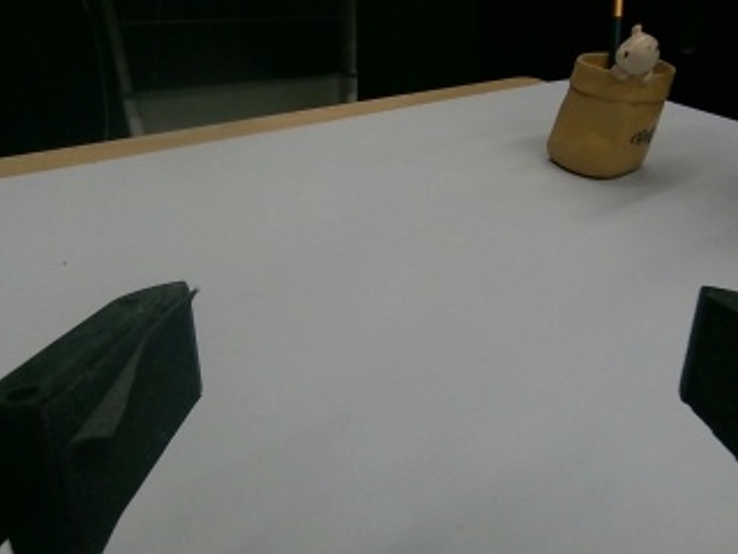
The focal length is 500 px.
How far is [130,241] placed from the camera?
0.294 meters

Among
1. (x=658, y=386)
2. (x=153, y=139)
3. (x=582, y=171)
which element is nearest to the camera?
(x=658, y=386)

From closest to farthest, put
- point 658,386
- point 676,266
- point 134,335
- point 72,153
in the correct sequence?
point 134,335 < point 658,386 < point 676,266 < point 72,153

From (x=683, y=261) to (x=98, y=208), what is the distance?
1.199 feet

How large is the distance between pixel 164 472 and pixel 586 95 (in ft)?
1.174

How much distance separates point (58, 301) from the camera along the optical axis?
248mm

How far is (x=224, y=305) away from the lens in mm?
250

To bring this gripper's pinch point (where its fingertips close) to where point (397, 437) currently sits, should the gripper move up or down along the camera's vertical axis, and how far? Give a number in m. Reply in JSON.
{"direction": "down", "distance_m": 0.053}

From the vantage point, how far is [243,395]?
203 mm

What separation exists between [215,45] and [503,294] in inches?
66.12

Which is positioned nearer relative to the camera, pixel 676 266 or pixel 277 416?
pixel 277 416

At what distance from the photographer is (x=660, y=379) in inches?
8.43

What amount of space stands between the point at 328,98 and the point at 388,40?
30.5 centimetres

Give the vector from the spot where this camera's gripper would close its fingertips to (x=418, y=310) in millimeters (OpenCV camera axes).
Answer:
(10, 9, 137)

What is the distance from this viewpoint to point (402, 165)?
400mm

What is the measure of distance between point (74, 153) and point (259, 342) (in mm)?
325

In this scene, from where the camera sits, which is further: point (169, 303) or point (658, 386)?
point (658, 386)

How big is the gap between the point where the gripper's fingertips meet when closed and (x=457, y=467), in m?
0.090

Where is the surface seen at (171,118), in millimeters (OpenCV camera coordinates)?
(-646, -519, 1669)

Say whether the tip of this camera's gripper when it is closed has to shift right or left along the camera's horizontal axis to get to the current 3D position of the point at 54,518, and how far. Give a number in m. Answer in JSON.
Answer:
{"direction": "left", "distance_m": 0.050}

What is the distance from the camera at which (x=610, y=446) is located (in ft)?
0.610

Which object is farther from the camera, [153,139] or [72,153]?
[153,139]

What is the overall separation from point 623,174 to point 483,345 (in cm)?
24.2

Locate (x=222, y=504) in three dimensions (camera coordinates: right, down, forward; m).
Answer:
(-0.048, 0.074, 0.165)

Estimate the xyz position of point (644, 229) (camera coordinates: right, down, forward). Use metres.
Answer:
(0.183, -0.031, 0.323)

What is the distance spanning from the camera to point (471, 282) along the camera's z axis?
271 mm

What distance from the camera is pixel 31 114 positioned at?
1.468 meters
